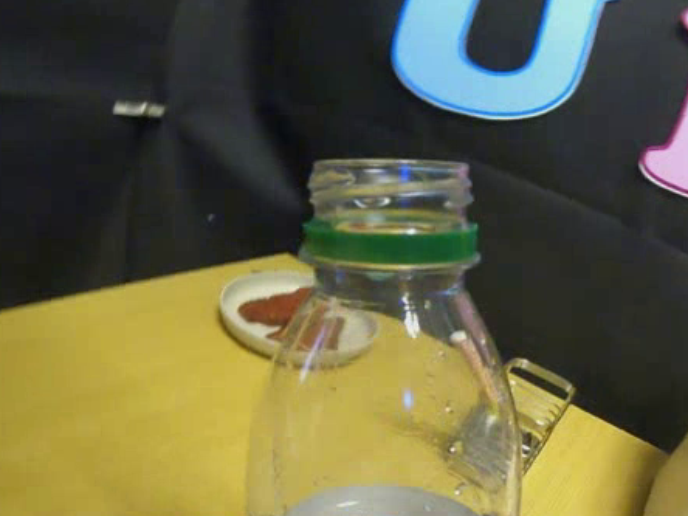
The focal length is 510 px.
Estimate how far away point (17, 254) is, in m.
0.783
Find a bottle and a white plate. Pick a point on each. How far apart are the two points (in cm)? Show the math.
Bottle: at (383, 437), depth ≈ 9.0 cm
White plate: at (253, 287), depth ≈ 65.4 cm
Offset in the image plane ≈ 19.2 cm
Depth offset = 65.4 - 9.0 = 56.4 cm
Distance = sqrt(offset in the image plane^2 + depth offset^2) = sqrt(19.2^2 + 56.4^2) = 59.6 cm
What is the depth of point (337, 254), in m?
0.088
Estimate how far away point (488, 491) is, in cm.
9.6
